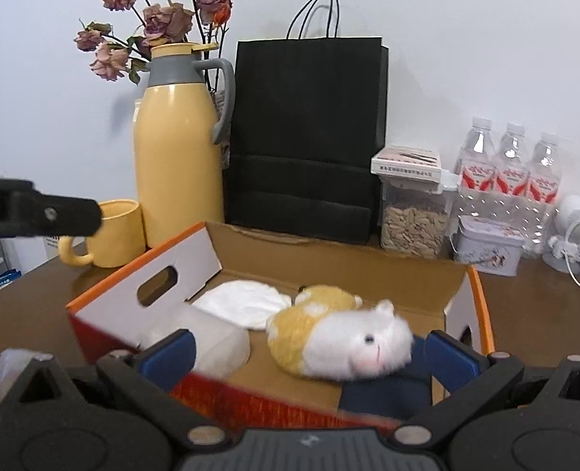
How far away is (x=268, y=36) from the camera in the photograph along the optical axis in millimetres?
606

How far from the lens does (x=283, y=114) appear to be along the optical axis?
21.52 inches

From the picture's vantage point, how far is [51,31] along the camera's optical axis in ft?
2.638

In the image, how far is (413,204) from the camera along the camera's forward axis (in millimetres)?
495

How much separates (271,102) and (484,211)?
1.314 feet

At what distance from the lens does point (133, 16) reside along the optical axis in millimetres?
697

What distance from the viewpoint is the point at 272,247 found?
0.420 m

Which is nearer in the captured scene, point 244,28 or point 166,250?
point 166,250

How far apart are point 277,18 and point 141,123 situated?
1.115 feet

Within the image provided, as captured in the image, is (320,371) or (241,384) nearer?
(320,371)

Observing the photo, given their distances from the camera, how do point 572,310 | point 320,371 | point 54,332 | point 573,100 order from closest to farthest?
point 320,371 → point 54,332 → point 572,310 → point 573,100

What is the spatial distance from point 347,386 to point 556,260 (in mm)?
501

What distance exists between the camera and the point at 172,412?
0.204 ft

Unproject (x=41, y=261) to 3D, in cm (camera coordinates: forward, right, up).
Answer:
(123.3, -107.3, -9.8)

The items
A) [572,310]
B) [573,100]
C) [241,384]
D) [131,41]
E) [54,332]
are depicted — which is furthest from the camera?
[131,41]

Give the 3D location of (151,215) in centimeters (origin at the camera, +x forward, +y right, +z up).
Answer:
(50.2, -20.9, 3.2)

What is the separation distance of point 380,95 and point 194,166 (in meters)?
0.291

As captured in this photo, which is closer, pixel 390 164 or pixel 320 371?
pixel 320 371

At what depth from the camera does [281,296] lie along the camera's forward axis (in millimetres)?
388

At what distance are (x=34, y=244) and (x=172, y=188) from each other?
1182 mm

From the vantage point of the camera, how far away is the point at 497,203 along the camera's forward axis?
1.676ft

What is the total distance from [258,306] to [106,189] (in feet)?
2.520

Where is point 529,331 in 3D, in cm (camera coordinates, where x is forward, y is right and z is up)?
(33.6, 28.5, -11.3)
